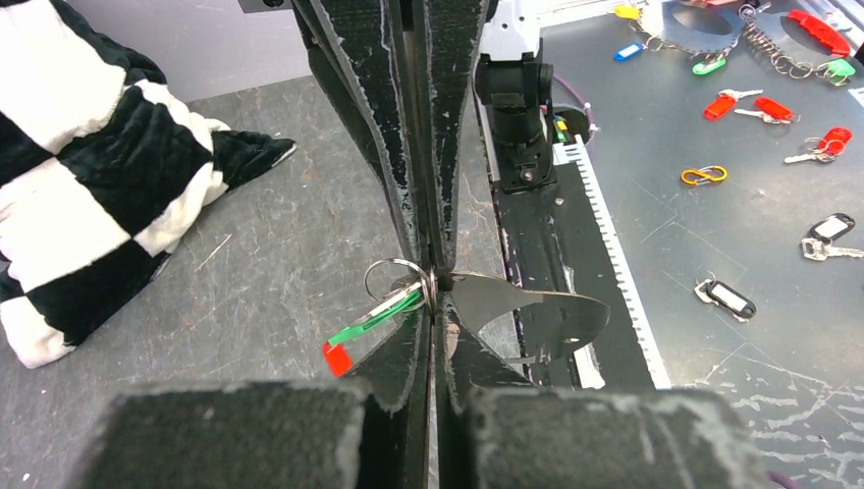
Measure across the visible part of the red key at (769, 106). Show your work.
True span ≈ 4.9 cm
Endpoints: (756, 99), (791, 119)
Span in the image = √((791 - 756)² + (119 - 99)²) = 40 px
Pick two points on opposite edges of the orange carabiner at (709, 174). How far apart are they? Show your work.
True span ≈ 5.3 cm
Endpoints: (681, 178), (726, 172)
Span in the image = √((726 - 681)² + (178 - 172)²) = 45 px
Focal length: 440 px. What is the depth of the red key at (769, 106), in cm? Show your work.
Distance = focal length · true span / span in the image = 440 · 4.9 / 40 = 53.9 cm
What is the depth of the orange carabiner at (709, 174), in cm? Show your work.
Distance = focal length · true span / span in the image = 440 · 5.3 / 45 = 51.8 cm
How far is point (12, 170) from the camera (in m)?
0.490
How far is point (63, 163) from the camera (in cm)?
50.8
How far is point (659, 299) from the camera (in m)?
0.456
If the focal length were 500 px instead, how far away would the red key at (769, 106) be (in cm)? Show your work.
Distance = focal length · true span / span in the image = 500 · 4.9 / 40 = 61.2 cm
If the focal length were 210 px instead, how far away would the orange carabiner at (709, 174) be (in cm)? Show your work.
Distance = focal length · true span / span in the image = 210 · 5.3 / 45 = 24.7 cm
